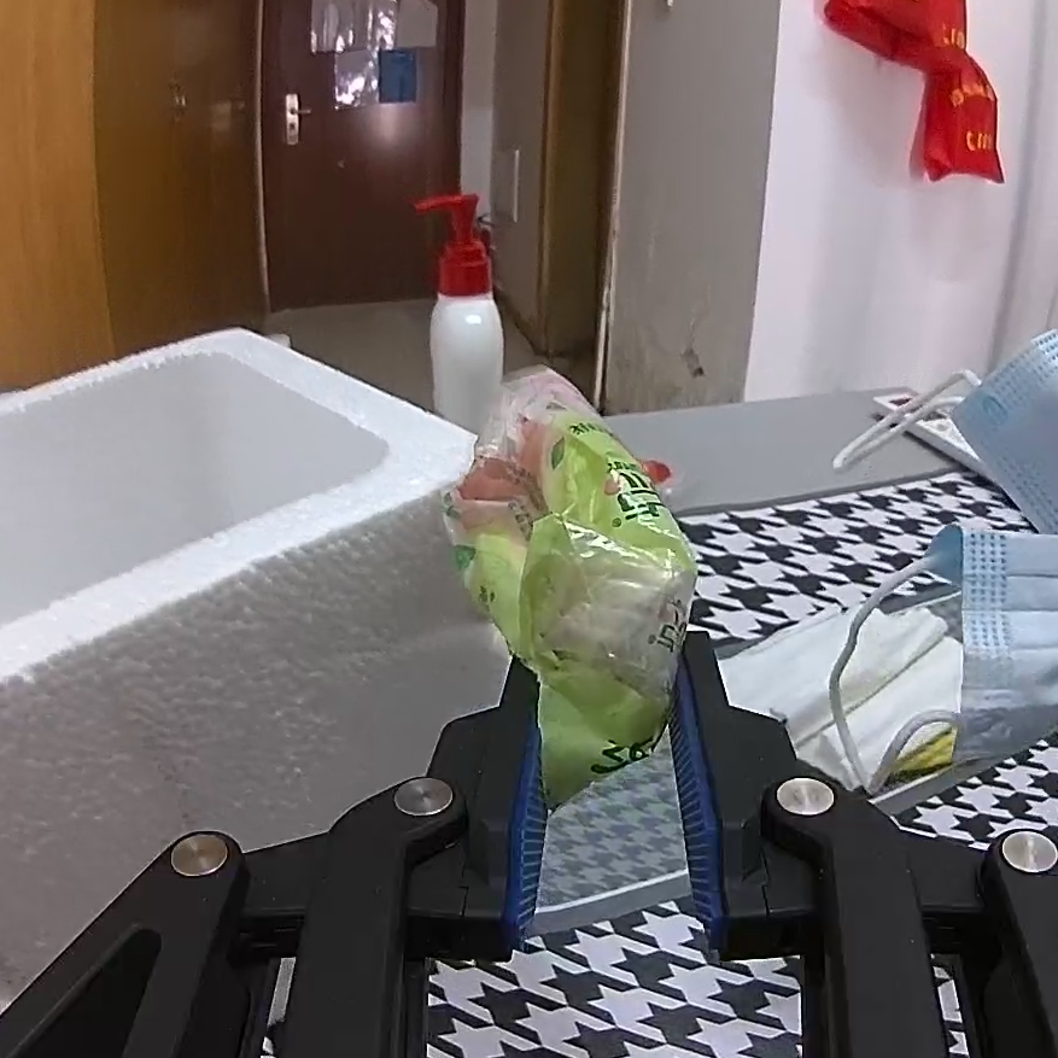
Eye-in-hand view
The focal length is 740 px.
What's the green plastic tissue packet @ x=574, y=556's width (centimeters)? 3.4 centimeters
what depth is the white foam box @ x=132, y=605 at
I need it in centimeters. 11.4 centimeters
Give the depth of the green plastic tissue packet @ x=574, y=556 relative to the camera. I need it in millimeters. 107 millimeters
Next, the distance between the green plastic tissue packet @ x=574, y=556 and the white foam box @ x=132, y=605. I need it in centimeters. 8.4 centimeters
